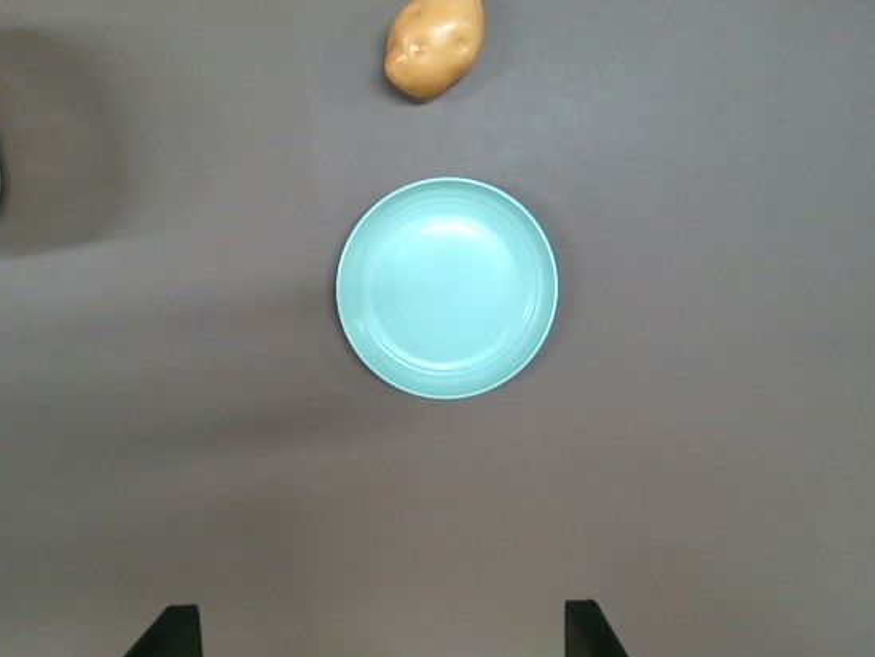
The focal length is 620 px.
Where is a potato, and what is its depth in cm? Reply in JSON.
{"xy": [432, 43], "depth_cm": 46.5}
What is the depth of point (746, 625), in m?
0.670
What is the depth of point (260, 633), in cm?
66.9
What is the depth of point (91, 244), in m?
0.553
